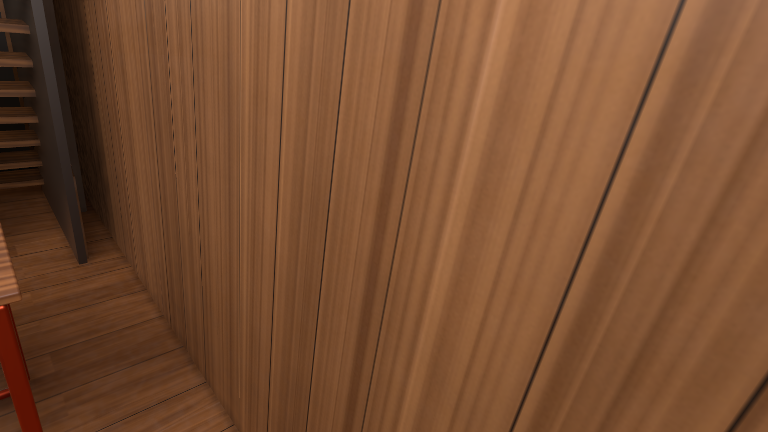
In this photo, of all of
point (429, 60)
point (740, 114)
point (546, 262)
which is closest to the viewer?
point (740, 114)

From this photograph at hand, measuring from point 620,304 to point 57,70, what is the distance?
11.168 feet

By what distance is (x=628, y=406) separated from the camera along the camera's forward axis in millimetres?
573

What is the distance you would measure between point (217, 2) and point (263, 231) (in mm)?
650

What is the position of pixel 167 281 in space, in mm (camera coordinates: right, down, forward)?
(-1077, 326, 2130)

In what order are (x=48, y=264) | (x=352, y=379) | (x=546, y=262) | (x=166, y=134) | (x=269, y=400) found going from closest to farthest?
(x=546, y=262) → (x=352, y=379) → (x=269, y=400) → (x=166, y=134) → (x=48, y=264)

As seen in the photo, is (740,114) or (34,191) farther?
(34,191)

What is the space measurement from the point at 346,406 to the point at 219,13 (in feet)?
3.669

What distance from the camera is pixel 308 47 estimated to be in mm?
927

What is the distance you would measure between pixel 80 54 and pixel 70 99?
2.257ft

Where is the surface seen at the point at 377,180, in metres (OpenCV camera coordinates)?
(-0.013, -0.070, 0.849)

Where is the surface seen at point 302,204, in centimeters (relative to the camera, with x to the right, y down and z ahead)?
(-20.4, -2.9, 107.0)

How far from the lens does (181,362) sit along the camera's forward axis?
2056 mm

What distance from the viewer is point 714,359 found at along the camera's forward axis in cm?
49.0

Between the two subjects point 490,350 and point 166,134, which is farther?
point 166,134

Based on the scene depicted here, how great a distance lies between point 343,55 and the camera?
850 millimetres

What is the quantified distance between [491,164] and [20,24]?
268.2 cm

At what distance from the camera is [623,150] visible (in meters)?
0.516

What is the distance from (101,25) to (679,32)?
2466 millimetres

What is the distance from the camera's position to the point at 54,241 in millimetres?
2786

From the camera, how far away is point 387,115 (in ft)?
2.604

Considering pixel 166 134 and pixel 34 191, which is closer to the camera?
pixel 166 134

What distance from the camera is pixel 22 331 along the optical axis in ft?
6.834
